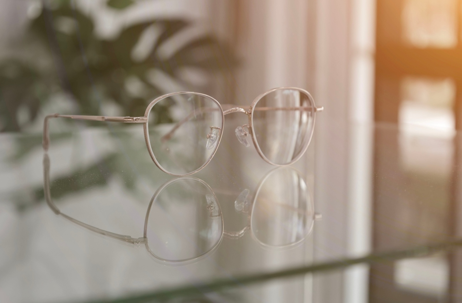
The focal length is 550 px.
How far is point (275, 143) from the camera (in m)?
0.384
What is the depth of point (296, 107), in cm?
39.7
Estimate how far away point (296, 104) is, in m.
0.397
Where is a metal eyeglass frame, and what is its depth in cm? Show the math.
Location: (186, 119)
Opposite edges: (45, 128), (315, 119)
Apparent size = sqrt((315 - 45)**2 + (128 - 119)**2) = 270 px
Physical size ~ 18.0 cm
Depth = focal length * physical size / apparent size = 550 * 18.0 / 270 = 36.7 cm
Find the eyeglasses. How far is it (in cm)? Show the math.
Location: (204, 119)
Opposite edges: (43, 138), (313, 124)
Apparent size = sqrt((313 - 43)**2 + (138 - 124)**2) = 270 px
Physical size ~ 18.9 cm
Depth = focal length * physical size / apparent size = 550 * 18.9 / 270 = 38.5 cm
